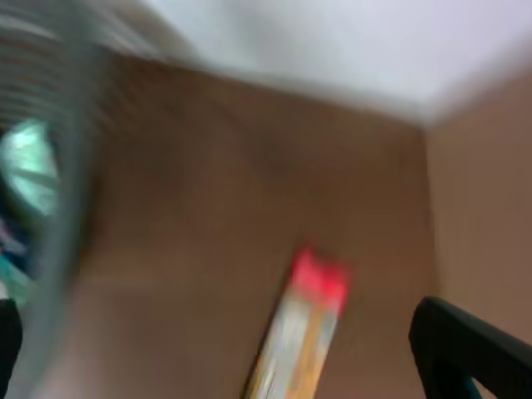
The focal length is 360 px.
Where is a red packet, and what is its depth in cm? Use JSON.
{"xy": [305, 323], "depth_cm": 48.2}
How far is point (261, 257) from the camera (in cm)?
52.3
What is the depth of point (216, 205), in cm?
52.8
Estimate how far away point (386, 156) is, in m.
0.626
